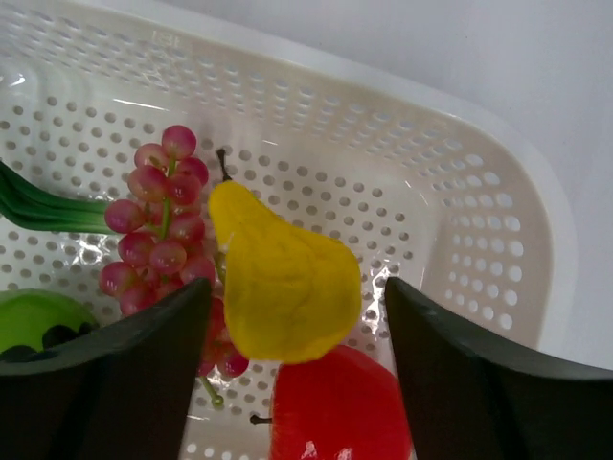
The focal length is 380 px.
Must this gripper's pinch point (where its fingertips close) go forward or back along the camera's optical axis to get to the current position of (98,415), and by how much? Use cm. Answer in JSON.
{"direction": "back", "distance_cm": 8.2}

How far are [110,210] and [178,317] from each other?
0.106 m

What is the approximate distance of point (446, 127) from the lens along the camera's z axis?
15.6cm

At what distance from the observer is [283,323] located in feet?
0.449

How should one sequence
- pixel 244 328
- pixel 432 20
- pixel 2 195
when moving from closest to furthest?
pixel 244 328 < pixel 2 195 < pixel 432 20

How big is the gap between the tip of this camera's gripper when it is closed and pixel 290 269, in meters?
0.014

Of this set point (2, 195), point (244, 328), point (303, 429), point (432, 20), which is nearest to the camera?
point (244, 328)

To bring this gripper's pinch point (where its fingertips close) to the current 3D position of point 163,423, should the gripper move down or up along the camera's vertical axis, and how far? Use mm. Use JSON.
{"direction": "down", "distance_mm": 30}

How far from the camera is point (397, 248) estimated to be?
0.236 meters

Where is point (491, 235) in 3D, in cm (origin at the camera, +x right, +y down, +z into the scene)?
(9.2, 0.1, 18.6)

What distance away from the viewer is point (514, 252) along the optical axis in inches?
6.77

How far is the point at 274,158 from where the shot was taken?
22.8cm

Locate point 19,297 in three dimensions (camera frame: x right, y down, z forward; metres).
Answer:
(-0.143, 0.032, 0.185)

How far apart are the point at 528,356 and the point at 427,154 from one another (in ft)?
0.434

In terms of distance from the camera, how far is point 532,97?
232 millimetres

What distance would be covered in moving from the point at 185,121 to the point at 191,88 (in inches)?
1.18

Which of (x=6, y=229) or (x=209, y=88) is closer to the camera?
(x=209, y=88)

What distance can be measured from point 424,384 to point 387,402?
90 mm

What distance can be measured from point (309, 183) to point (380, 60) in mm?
86

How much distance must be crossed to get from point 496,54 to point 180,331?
0.786ft

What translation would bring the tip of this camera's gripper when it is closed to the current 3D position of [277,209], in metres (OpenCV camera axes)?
(-0.014, -0.035, 0.082)

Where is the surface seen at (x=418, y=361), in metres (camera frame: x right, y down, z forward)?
(0.032, 0.037, 0.107)

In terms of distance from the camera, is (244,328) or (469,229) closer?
(244,328)

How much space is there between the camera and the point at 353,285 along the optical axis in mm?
144

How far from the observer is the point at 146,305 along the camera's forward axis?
188mm

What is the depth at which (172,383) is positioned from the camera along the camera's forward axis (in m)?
0.105
